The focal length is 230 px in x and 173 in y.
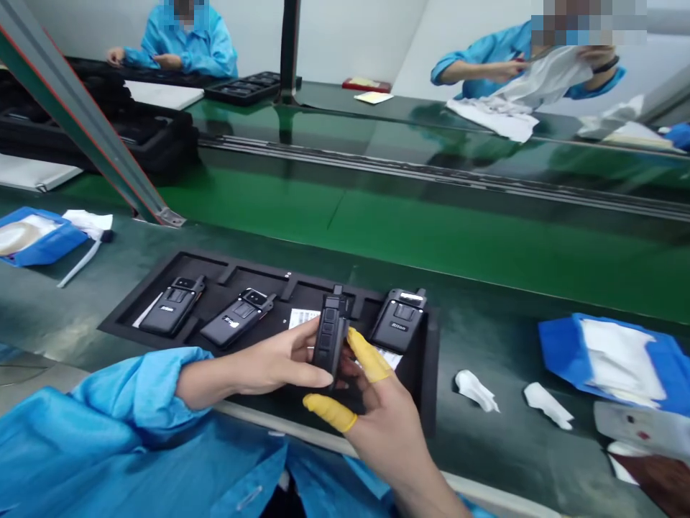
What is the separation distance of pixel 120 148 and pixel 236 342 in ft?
1.414

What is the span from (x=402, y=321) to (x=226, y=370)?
26.2 cm

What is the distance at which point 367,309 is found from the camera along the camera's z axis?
0.402 metres

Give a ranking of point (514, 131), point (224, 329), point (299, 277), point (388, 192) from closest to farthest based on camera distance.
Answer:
point (224, 329) → point (299, 277) → point (514, 131) → point (388, 192)

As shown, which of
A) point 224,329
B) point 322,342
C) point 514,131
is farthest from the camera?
point 514,131

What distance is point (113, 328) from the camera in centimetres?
27.4

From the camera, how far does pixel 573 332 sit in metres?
0.436

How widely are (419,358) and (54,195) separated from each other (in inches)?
35.60

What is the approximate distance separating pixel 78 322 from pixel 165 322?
17.5 cm

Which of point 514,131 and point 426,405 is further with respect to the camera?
point 514,131

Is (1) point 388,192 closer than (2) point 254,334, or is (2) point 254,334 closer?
(2) point 254,334

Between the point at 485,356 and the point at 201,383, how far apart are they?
0.420 m

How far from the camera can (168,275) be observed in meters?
0.359

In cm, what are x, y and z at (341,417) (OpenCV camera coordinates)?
(-0.4, 17.4, 19.4)

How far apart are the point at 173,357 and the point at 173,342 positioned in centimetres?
11.2

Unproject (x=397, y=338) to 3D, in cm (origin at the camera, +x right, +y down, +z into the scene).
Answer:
(7.3, 15.5, 36.8)

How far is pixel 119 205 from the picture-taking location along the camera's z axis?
0.437 m

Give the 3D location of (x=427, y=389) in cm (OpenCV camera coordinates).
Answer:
(10.5, 23.1, 34.4)

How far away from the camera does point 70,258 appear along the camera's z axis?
34.3 centimetres

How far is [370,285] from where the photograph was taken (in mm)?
451

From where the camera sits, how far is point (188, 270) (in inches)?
14.83

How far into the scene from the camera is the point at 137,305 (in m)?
0.323
